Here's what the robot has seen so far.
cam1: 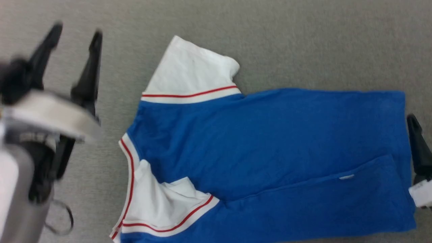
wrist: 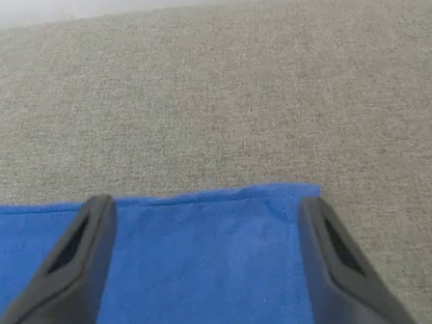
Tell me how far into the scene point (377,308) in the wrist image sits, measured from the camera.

~77 mm

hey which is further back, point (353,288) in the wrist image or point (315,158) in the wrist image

point (315,158) in the wrist image

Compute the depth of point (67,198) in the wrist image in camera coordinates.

~238 mm

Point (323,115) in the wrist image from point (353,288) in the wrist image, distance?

~190 mm

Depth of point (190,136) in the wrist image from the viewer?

~260 mm

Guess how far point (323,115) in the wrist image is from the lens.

~262 mm

